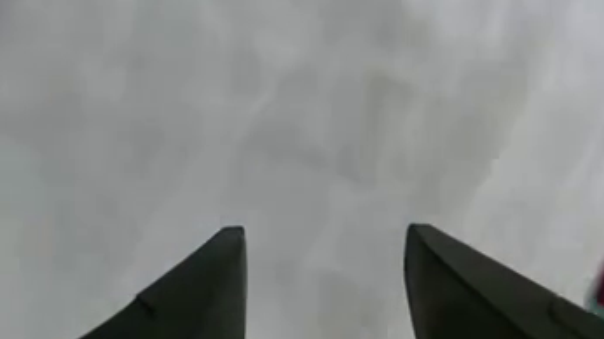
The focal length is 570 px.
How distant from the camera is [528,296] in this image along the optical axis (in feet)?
0.25

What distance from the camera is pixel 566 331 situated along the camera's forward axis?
0.221 ft

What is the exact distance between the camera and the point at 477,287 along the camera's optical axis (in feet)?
0.26

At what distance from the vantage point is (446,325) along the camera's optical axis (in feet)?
0.29

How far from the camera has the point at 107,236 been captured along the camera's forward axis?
0.533 feet

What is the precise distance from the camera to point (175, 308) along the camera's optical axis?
0.07m

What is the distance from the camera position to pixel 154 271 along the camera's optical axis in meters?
0.17

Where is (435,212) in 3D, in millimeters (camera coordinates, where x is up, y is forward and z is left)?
(-14, 195, -45)

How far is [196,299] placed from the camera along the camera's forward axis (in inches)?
2.93

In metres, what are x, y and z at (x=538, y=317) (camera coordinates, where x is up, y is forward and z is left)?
(-0.018, 0.071, -0.029)

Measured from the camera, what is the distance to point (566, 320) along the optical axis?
70mm

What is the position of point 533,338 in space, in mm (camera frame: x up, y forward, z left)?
(-19, 66, -26)
